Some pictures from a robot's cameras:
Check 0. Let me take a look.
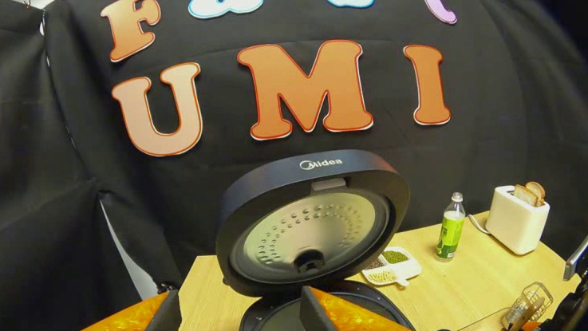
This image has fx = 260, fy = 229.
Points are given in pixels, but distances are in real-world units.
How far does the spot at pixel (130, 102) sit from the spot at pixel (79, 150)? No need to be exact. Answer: Straight line: 308mm.
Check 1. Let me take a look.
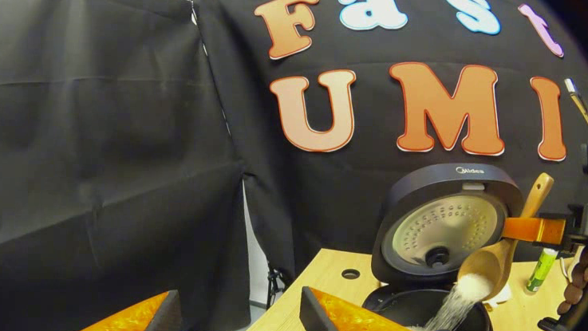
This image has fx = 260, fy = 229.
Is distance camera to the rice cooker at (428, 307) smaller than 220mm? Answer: no
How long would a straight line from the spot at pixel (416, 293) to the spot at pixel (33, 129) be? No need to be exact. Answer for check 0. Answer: roughly 1186mm
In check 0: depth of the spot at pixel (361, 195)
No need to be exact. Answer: Maybe 256mm.
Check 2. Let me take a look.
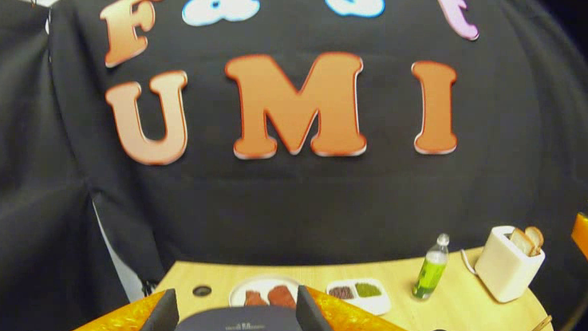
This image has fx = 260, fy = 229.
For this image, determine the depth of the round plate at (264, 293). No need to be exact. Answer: 612mm, roughly.
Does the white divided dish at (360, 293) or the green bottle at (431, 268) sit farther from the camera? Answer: It would be the white divided dish.
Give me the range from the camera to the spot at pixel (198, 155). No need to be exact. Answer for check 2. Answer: About 691mm from the camera.
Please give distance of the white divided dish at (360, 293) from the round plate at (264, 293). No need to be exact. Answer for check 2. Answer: Close to 261mm.
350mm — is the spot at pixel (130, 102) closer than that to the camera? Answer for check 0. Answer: no
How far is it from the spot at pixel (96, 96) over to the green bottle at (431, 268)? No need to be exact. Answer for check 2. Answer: Looks like 1194mm.
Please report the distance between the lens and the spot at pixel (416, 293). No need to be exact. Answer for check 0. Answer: About 479mm from the camera.
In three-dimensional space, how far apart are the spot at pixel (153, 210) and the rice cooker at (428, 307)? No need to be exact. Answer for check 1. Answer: roughly 707mm
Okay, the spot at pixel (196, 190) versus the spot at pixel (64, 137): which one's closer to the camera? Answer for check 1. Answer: I'd say the spot at pixel (64, 137).
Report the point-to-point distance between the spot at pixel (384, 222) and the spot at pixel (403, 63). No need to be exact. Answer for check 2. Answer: 511mm
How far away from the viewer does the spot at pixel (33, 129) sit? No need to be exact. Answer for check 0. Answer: I'd estimate 464mm.
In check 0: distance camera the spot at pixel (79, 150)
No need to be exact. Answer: The spot at pixel (79, 150) sits about 681mm away.
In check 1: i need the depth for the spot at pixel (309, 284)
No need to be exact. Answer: It's 661mm away.
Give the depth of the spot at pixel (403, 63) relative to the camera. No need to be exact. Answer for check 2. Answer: It's 606mm away.
